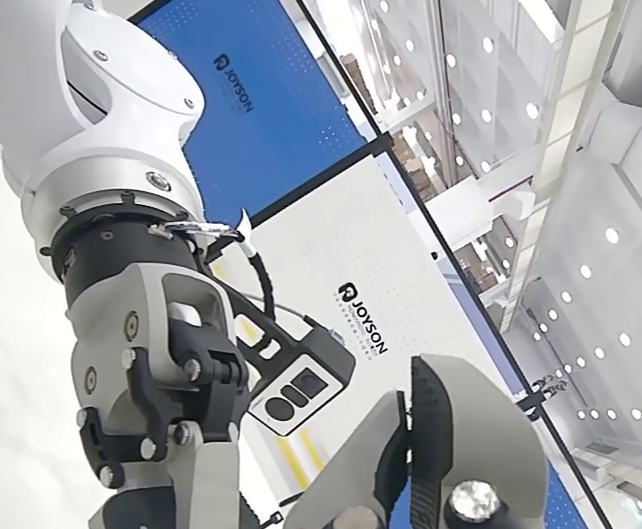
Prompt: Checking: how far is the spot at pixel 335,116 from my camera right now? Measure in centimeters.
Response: 211.0

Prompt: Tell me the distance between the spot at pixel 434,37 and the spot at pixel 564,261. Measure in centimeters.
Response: 344.8

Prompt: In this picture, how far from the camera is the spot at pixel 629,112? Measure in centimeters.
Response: 451.1

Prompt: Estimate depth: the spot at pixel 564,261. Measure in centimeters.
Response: 665.2

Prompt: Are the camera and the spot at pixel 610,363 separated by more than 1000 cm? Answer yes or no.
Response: no

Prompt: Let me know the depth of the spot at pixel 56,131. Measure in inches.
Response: 11.0

